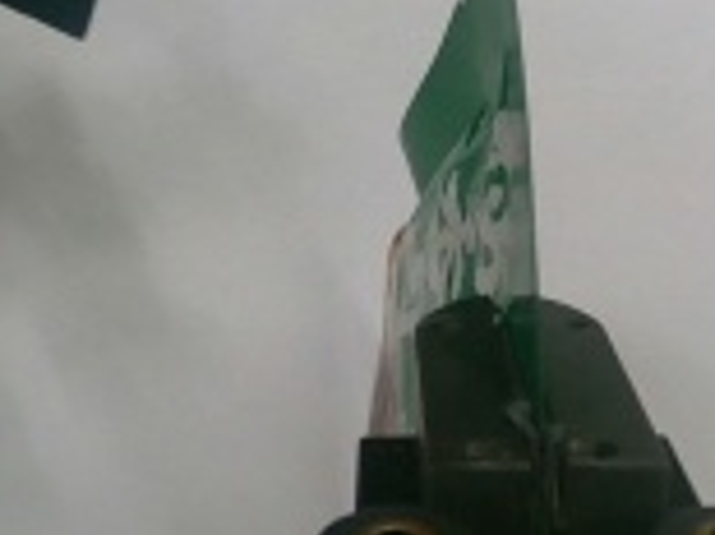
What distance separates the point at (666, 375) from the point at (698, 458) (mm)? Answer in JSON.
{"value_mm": 30}
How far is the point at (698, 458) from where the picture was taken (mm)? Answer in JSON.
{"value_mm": 302}
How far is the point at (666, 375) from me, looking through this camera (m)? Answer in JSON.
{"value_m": 0.319}
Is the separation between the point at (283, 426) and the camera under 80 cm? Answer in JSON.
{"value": true}
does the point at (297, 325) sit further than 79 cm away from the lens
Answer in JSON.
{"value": false}
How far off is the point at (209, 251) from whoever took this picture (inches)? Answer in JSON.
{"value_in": 14.6}
